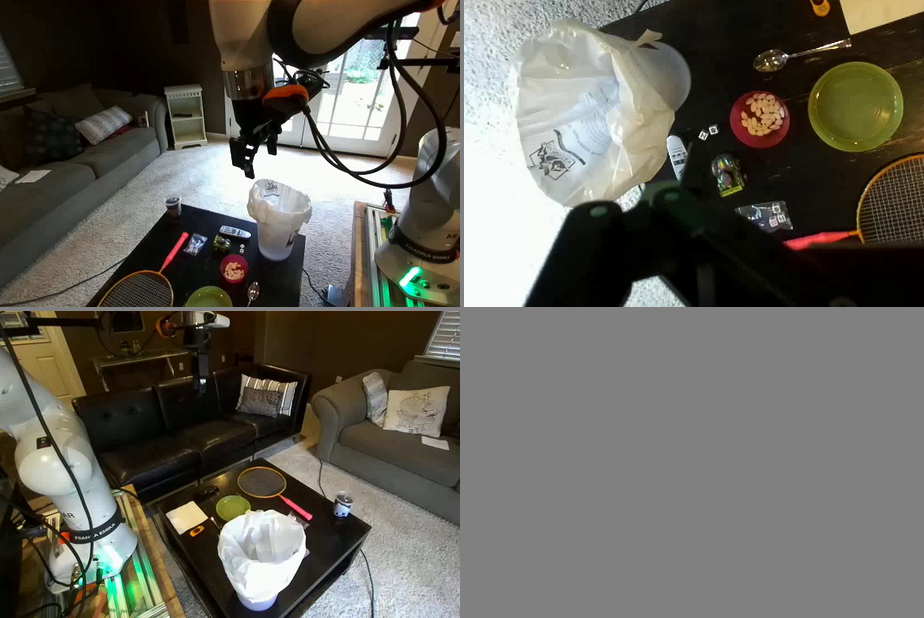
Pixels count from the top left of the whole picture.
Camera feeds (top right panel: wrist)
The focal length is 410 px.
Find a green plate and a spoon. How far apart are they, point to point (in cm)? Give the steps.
Green plate: at (855, 106), depth ≈ 83.5 cm
Spoon: at (772, 60), depth ≈ 83.5 cm
Offset in the image plane ≈ 19.5 cm
Depth offset = 83.5 − 83.5 = 0.0 cm
Total distance = √(offset in the image plane² + depth offset²) = √(19.5² + 0.0²) = 19.5 cm
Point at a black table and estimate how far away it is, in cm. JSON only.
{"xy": [728, 29], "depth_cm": 83.3}
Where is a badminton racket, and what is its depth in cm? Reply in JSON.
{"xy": [904, 206], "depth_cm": 85.0}
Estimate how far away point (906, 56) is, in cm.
79.8
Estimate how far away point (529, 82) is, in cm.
56.6
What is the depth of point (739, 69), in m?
0.85
